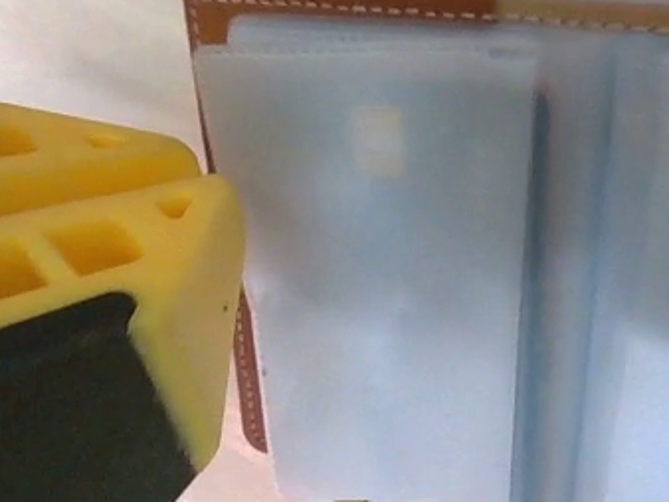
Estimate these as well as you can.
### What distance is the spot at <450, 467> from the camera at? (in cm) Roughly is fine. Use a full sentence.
In this image, the depth of the spot at <450, 467> is roughly 15 centimeters.

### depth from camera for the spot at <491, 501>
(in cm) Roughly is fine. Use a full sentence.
Relative to the camera, the spot at <491, 501> sits at a depth of 14 centimeters.

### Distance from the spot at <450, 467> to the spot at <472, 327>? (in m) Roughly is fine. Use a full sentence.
In the real scene, the spot at <472, 327> and the spot at <450, 467> are separated by 0.03 meters, point to point.

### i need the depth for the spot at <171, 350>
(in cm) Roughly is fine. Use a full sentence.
Measured from the camera, the spot at <171, 350> is 9 centimeters away.

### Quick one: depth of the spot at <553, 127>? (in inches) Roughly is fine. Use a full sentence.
The z-distance from the camera to the spot at <553, 127> is 4 inches.

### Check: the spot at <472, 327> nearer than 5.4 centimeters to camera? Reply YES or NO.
NO

